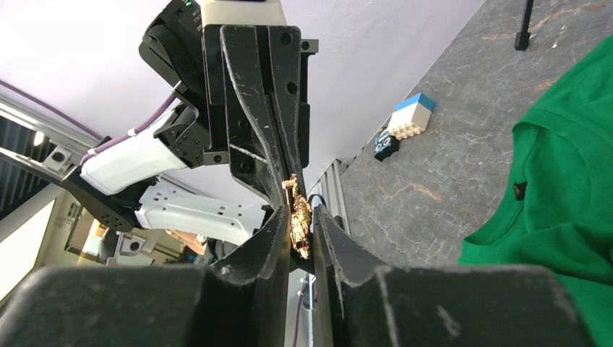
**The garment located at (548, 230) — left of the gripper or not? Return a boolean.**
false

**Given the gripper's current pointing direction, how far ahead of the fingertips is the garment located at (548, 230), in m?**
0.014 m

